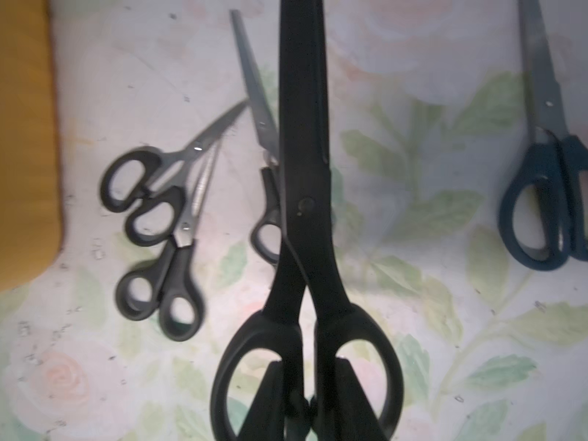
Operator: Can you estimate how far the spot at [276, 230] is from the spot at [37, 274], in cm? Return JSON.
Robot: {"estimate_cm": 17.2}
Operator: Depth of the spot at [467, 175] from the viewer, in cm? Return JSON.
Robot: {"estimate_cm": 15.2}
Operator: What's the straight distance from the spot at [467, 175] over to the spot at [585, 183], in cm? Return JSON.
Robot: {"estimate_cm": 6.9}
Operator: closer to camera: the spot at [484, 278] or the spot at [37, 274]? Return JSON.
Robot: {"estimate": "spot at [484, 278]"}
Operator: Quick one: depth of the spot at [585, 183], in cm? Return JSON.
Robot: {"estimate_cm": 14.4}
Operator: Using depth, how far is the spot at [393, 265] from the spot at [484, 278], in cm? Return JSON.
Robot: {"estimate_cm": 5.8}
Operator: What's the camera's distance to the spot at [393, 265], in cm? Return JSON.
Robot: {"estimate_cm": 16.2}
